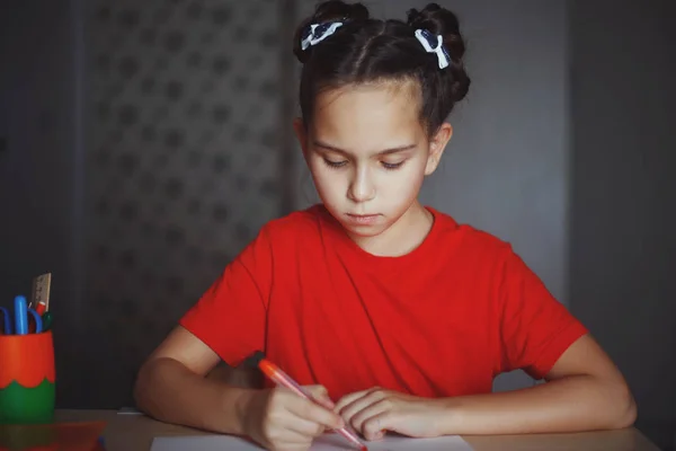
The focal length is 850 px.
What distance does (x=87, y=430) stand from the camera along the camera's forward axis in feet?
3.14

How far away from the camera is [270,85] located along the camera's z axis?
8.73ft

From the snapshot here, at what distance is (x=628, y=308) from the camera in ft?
8.46

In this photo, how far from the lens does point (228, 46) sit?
2658 millimetres

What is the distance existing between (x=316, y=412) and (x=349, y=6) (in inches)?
24.3

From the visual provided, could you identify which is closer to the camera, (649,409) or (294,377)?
(294,377)

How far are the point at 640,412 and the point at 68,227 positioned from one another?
184cm

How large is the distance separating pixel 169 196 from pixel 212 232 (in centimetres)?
18

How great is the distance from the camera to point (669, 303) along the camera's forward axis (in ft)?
8.25

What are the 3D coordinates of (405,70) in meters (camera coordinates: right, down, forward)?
(0.09, -0.21, 1.14)

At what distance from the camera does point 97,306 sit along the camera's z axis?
2709 mm

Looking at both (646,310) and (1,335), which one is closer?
(1,335)

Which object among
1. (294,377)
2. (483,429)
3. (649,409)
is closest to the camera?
(483,429)

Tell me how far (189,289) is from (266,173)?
0.44 metres

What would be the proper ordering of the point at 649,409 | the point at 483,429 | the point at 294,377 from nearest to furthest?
the point at 483,429 < the point at 294,377 < the point at 649,409

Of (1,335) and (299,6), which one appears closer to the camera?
(1,335)

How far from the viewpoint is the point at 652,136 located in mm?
2521

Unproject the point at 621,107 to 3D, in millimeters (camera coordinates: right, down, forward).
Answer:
(856, -355, 2576)

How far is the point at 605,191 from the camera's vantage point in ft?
8.55

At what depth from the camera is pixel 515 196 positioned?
2.67 meters

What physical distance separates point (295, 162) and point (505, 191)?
66 cm

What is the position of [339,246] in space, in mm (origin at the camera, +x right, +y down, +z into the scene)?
(3, 33, 1336)

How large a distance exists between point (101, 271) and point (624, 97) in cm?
170
